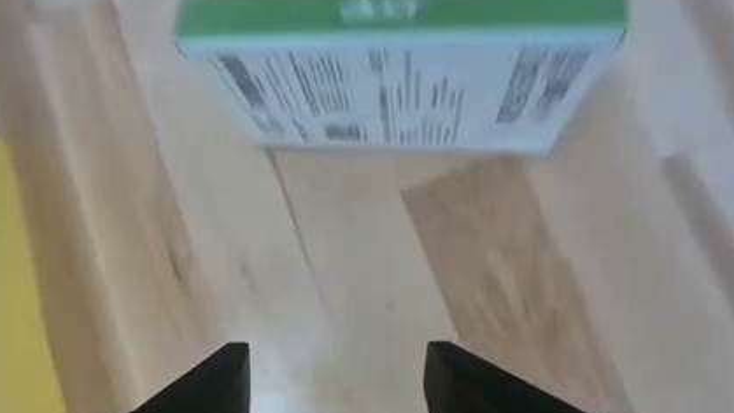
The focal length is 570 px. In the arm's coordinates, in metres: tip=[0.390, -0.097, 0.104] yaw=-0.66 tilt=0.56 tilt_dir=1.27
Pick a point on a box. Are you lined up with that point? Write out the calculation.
Box: at (402, 63)
Going straight down, the gripper lands at: (383, 368)
Gap right in the image ≈ 0.013 m
Gap up in the image ≈ 0.082 m
Image right, in the arm's axes = (cos(yaw), sin(yaw)) = (cos(-0.66), sin(-0.66)) = (0.790, -0.613)
Image up, in the arm's axes = (-sin(yaw), cos(yaw)) = (0.613, 0.790)
Move = gap right * image right + gap up * image up = 0.013 * (0.790, -0.613) + 0.082 * (0.613, 0.790) = (0.061, 0.057) m
Target = tip + move = (0.390, -0.097) + (0.061, 0.057) = (0.451, -0.040) m
Distance to move = sqrt(0.061^2 + 0.057^2) = 0.083 m
Lined up (within 0.02 m)? 0.083 >= 0.02, so no
